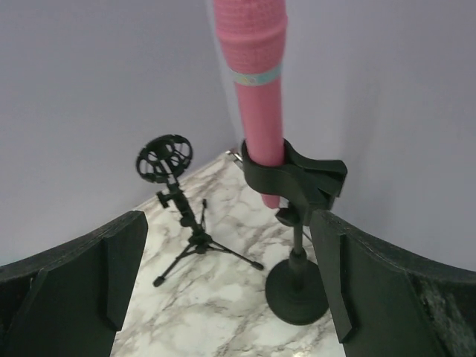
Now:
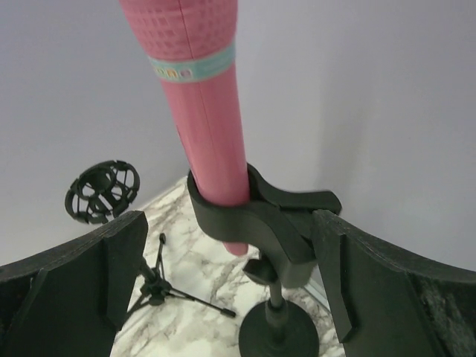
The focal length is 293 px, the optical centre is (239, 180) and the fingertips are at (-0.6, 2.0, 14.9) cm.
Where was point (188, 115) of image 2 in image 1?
[251, 106]
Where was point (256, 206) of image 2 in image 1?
[288, 167]
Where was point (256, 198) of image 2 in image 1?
[288, 162]
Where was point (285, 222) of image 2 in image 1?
[308, 179]
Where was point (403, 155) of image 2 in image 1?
[407, 139]
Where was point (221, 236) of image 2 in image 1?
[261, 188]
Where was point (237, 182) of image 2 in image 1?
[276, 151]
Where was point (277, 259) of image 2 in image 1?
[300, 206]
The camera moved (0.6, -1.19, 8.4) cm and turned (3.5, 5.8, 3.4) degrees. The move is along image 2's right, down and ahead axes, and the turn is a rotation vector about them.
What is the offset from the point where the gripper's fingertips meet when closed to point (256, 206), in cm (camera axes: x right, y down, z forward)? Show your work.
Match in image 1: (288, 167)
Lens distortion: small
Without the rotation = (288, 167) rotated by (-3.5, -5.8, -3.4) degrees = (258, 183)
Shift in y = 183 - 206 = -23 px
Pixels from centre = 183 - 180 = 3 px
Depth = (focal length * move down - pixels from centre * move ahead) / shift = (293 * (-1.19) - 3 * 8.4) / (-23) = (-348.67 - 25.2) / (-23) = -373.87 / (-23) = 16.3 cm
Right of the camera = (x - centre x) * depth / focal length = (256 - 239) * 16.3 / 293 = 0.9 cm
Down from the camera = (y - centre y) * depth / focal length = (206 - 180) * 16.3 / 293 = 1.4 cm
Offset = (right, down, depth) - fingertips = (0.9, 1.4, 16.3) - (-0.6, 2.0, 14.9) = (1.5, -0.6, 1.4) cm
Would closing now pinch that exact spot? maybe
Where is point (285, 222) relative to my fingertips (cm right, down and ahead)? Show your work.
Match in image 1: (308, 179)
Lens distortion: small
Without the rotation = (308, 179) rotated by (-3.5, -5.8, -3.4) degrees = (278, 194)
Shift in y = 194 - 222 = -28 px
Pixels from centre = 194 - 180 = 14 px
Depth = (focal length * move down - pixels from centre * move ahead) / shift = (293 * (-1.19) - 14 * 8.4) / (-28) = (-348.67 - 117.6) / (-28) = -466.27 / (-28) = 16.7 cm
Right of the camera = (x - centre x) * depth / focal length = (285 - 239) * 16.7 / 293 = 2.6 cm
Down from the camera = (y - centre y) * depth / focal length = (222 - 180) * 16.7 / 293 = 2.4 cm
Offset = (right, down, depth) - fingertips = (2.6, 2.4, 16.7) - (-0.6, 2.0, 14.9) = (3.2, 0.4, 1.8) cm
Would closing now pinch that exact spot? maybe
